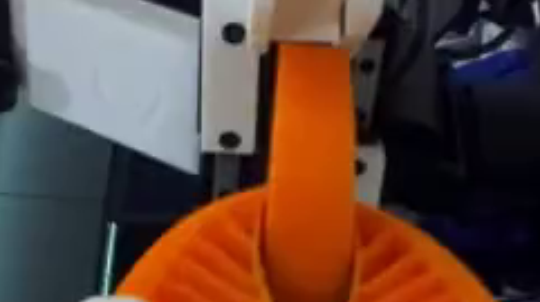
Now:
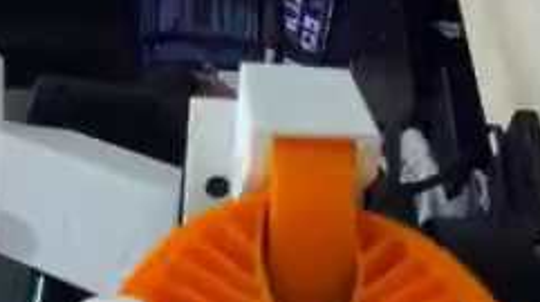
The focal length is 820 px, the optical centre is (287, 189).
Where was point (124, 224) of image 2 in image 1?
[142, 73]
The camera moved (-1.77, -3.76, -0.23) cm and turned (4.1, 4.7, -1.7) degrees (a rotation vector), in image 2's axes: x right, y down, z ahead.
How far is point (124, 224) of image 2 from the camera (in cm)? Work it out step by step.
Same point in image 1: (142, 73)
Lens distortion: small
Corrected for the turn = (142, 73) rotated by (-4.1, -4.7, 1.7) degrees = (76, 126)
Parallax in y = 126 - 224 = -98 px
Pixels from centre = 126 - 189 = -63 px
Depth = (focal length × move down - pixels from centre × move ahead) / parallax = (820 × (-3.76) - (-63) × (-0.23)) / (-98) = (-3083.2 - 14.49) / (-98) = -3097.69 / (-98) = 31.6 cm
